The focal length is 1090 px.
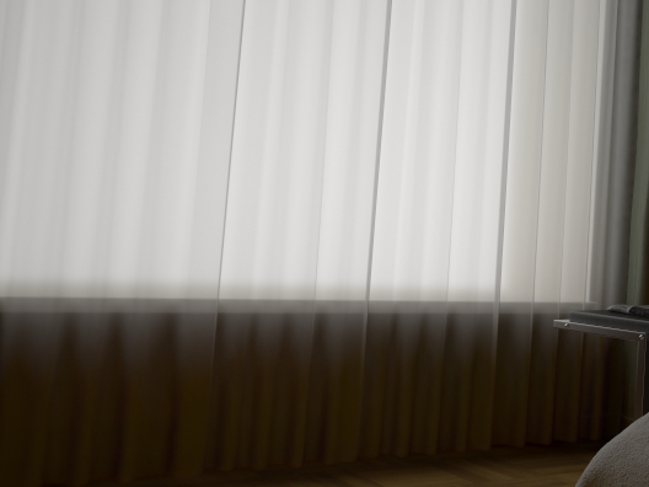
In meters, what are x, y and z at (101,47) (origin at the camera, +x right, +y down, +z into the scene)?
(-0.54, -0.48, 2.70)

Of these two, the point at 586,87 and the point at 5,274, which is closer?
the point at 5,274

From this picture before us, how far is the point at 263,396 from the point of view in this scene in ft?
9.60

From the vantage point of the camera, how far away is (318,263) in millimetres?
3011

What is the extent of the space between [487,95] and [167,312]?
1145 mm

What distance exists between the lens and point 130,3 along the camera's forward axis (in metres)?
2.69

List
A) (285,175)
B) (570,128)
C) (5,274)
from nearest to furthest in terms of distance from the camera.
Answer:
(5,274) → (285,175) → (570,128)

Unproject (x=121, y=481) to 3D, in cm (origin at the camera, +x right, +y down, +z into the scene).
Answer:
(-49, 57, 275)

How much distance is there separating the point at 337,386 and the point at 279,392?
16 centimetres

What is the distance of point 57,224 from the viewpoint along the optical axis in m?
2.63

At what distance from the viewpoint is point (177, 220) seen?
9.27ft

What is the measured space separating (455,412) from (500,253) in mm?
492

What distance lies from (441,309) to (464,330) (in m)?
0.11

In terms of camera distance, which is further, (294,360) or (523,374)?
(523,374)

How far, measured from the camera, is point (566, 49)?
11.1ft

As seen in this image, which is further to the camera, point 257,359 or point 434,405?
point 434,405

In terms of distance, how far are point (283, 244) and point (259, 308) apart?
0.18 metres

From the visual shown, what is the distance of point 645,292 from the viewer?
348 cm

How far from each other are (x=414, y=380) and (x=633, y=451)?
1.41m

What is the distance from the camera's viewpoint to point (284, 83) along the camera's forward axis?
2.91 m

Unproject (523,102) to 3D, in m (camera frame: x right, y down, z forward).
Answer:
(0.62, -0.44, 3.34)

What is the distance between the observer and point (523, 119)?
334cm

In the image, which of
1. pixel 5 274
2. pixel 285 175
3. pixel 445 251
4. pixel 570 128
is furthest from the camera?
pixel 570 128
